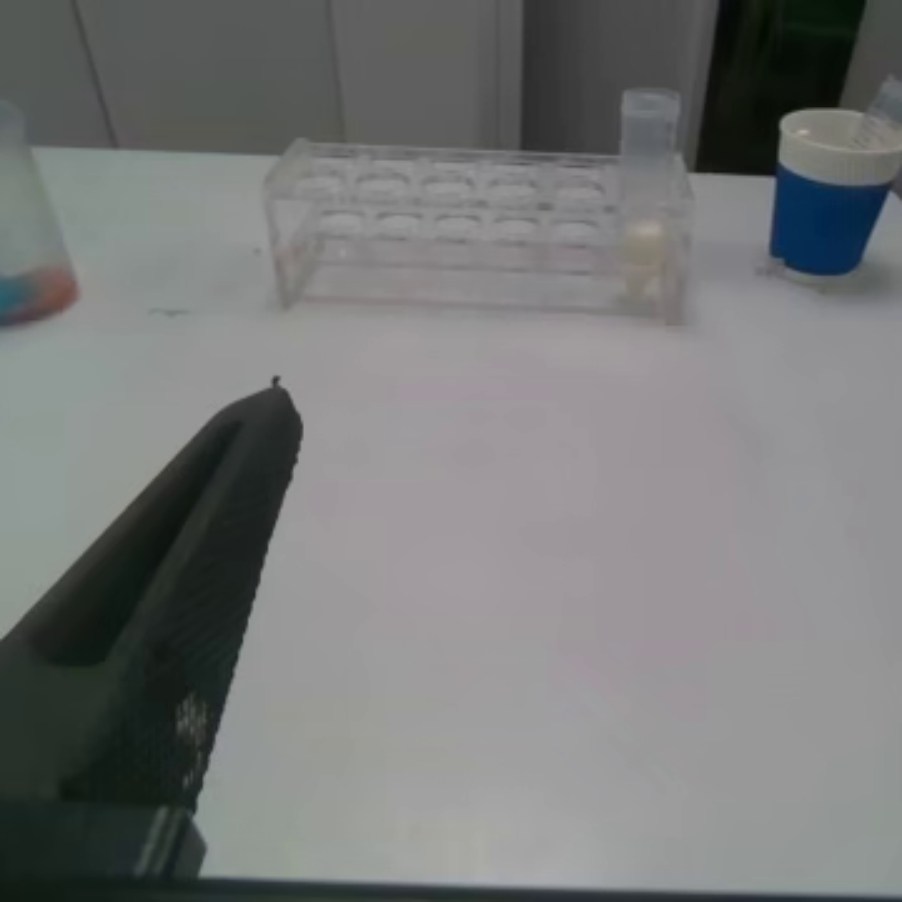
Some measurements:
**The blue-banded paper cup seen at (843, 154): how long?
[a] 1.8 in
[b] 4.0 in**
b

**Give me the width of the blue-banded paper cup seen at (843, 154), please.
[a] 1.2 in
[b] 5.5 in
[c] 2.5 in**
c

**distance camera the blue-banded paper cup seen at (843, 154)
[a] 1.8 in
[b] 8.4 in
[c] 3.8 in
[d] 18.2 in**
d

